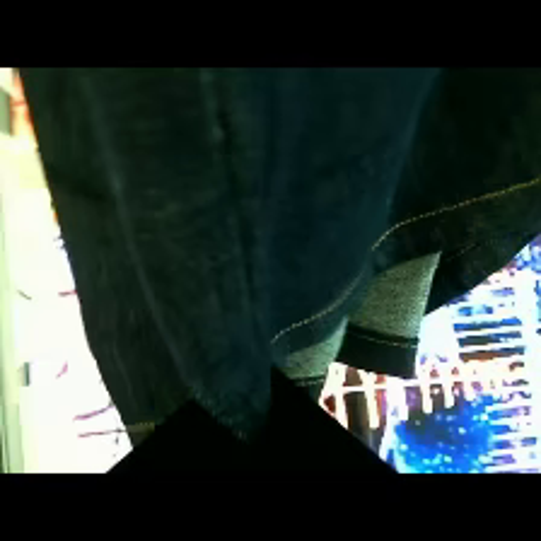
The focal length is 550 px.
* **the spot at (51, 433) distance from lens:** 0.26 m
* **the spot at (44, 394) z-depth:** 0.26 m
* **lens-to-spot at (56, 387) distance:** 0.26 m
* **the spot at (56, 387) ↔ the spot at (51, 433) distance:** 0.02 m
